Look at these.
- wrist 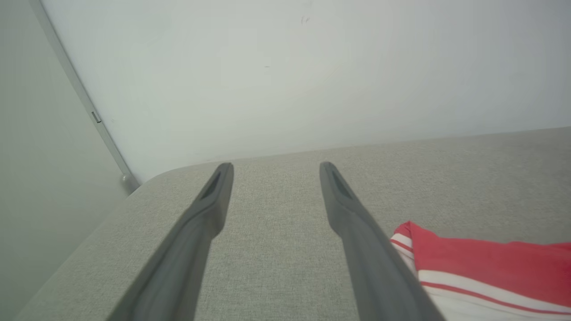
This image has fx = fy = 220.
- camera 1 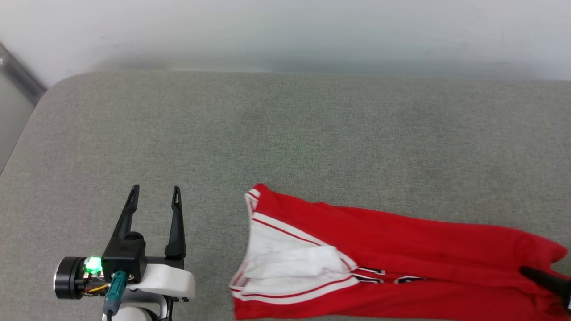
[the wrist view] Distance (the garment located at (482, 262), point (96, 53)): 88.6 cm
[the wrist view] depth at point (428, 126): 60.7 cm
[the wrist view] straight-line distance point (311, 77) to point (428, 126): 36.0 cm
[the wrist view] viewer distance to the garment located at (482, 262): 18.9 cm
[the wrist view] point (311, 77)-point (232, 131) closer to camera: point (311, 77)
